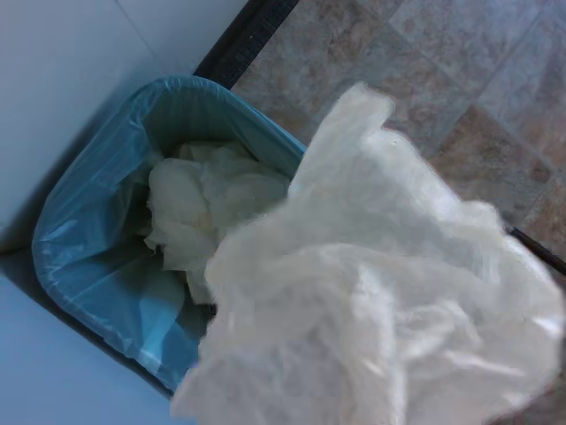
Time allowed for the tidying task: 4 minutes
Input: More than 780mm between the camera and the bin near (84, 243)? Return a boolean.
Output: False
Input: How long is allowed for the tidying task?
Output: The tidying task is allowed 4 minutes.
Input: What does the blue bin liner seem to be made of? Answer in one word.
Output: Plastic
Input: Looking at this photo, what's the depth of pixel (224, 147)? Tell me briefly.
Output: Seen from the camera, pixel (224, 147) lies at a depth of 663mm.
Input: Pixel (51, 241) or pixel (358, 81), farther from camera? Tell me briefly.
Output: Of the two, pixel (51, 241) and pixel (358, 81), the farther is pixel (358, 81).
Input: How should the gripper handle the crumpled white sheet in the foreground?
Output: Grip it gently, because it looks thin and could tear easily.
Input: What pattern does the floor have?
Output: The floor has a mottled tile pattern in brown and grey tones.
